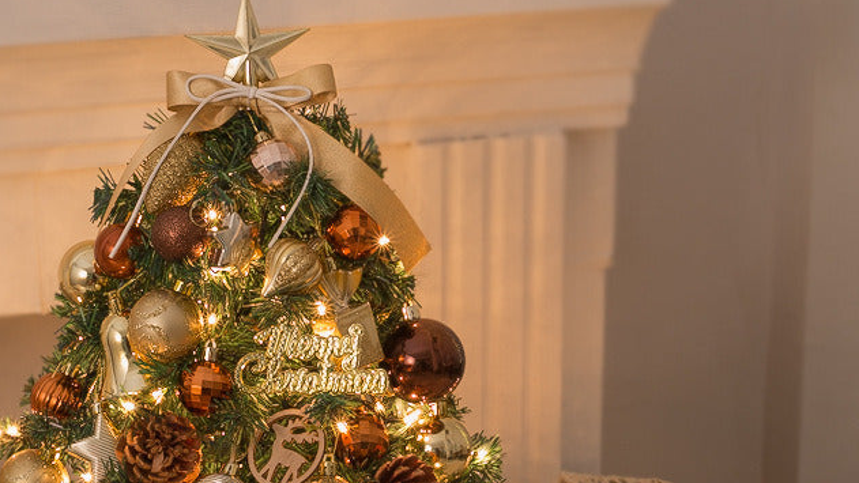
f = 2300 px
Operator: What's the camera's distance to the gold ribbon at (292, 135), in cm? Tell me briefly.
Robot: The camera sees the gold ribbon at (292, 135) at a depth of 143.6 centimetres.
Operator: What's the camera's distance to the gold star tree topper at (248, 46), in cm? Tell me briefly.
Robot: The camera sees the gold star tree topper at (248, 46) at a depth of 145.4 centimetres.
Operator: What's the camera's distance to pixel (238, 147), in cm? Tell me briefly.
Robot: The camera sees pixel (238, 147) at a depth of 144.5 centimetres.
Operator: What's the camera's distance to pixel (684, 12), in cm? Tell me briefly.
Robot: The camera sees pixel (684, 12) at a depth of 201.1 centimetres.
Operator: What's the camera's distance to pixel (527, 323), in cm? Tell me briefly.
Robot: The camera sees pixel (527, 323) at a depth of 178.1 centimetres.
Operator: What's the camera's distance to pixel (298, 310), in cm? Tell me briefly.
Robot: The camera sees pixel (298, 310) at a depth of 142.8 centimetres.
